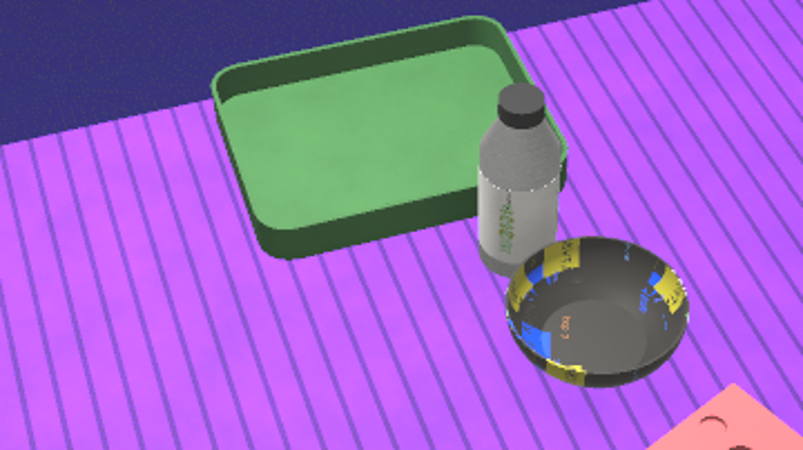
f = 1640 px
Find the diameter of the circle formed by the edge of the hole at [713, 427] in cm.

1.8 cm

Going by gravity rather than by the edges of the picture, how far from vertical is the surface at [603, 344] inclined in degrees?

90 degrees

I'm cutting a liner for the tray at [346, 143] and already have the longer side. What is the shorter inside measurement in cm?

17.3 cm

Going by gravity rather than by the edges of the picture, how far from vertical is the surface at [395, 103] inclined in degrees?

90 degrees

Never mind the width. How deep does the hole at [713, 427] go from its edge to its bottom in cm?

0.4 cm

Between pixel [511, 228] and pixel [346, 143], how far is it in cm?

18.2 cm

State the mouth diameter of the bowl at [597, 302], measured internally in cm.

11.4 cm

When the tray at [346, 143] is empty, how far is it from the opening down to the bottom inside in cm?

2.7 cm

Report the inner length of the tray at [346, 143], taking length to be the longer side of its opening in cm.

22.0 cm

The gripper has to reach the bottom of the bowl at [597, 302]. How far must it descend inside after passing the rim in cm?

3.7 cm

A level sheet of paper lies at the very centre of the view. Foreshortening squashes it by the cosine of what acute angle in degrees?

44 degrees

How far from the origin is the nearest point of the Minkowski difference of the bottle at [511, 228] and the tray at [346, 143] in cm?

1.3 cm

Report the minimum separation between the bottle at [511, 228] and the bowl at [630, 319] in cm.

1.3 cm

